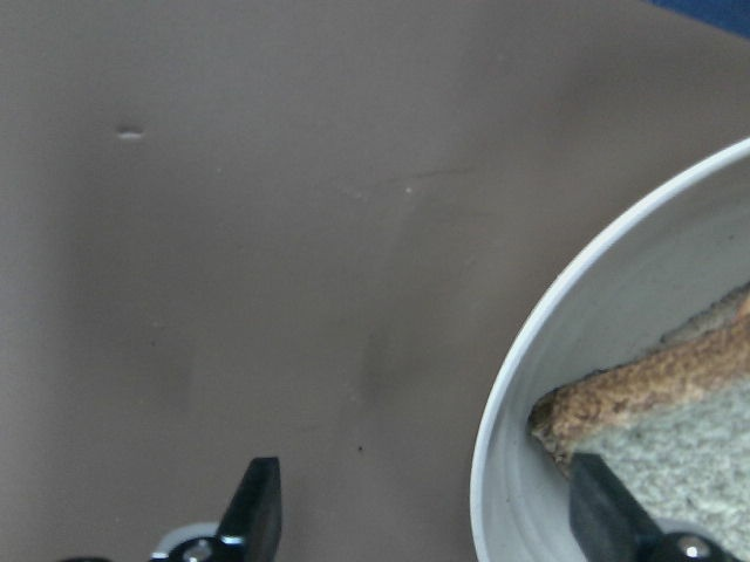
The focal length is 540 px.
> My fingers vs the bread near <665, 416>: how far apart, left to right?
About 6.8 centimeters right, I think.
